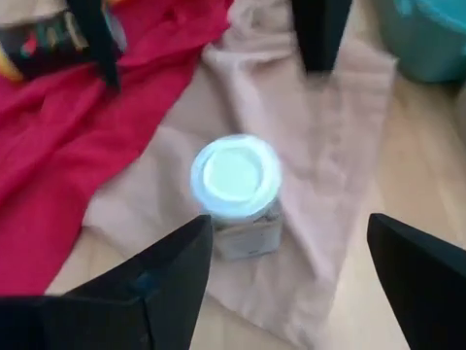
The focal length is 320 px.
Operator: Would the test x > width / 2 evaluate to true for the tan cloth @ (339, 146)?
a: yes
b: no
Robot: a
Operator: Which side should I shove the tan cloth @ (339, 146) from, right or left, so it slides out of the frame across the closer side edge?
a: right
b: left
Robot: b
